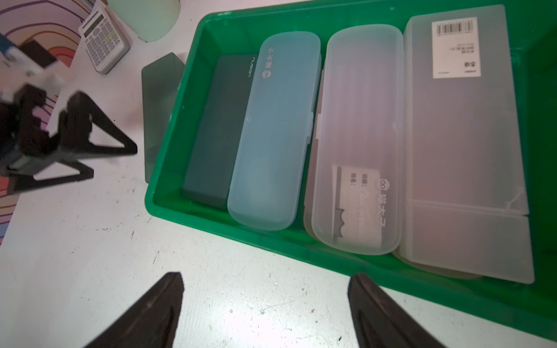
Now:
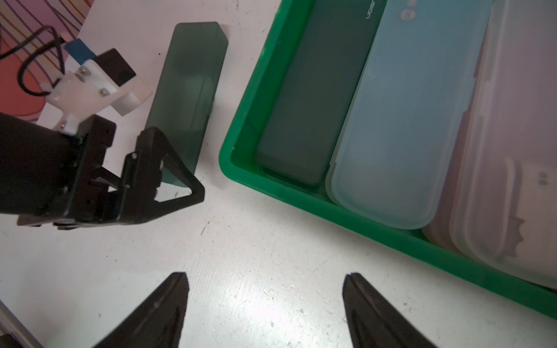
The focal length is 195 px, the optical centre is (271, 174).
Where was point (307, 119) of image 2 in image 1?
[214, 159]
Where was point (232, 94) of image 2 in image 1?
hidden
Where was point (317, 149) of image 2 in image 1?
[222, 180]
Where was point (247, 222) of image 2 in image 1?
[186, 247]
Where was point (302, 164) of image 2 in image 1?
[212, 194]
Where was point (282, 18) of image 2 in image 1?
[183, 90]
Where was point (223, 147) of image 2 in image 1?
[147, 193]
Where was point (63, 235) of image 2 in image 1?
[48, 287]
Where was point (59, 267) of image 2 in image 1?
[46, 315]
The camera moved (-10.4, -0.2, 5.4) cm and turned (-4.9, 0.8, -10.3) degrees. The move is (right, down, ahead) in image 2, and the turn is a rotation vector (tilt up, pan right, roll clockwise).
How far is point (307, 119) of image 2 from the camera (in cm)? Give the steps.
Same point in image 1: (214, 159)
Lens distortion: small
Corrected for the turn = (214, 159) rotated by (4.9, -0.8, 10.3) degrees = (215, 132)
Parallax in x = 215 − 307 = -92 px
Pixels from centre = 215 − 271 = -56 px
Depth = (focal length × move right − pixels from centre × move ahead) / parallax = (195 × (-10.4) − (-56) × 5.4) / (-92) = (-2028 − (-302.4)) / (-92) = -1725.6 / (-92) = 18.8 cm
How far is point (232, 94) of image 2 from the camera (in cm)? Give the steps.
Same point in image 1: hidden, so can't triangulate
Estimated depth ≈ 24.7 cm
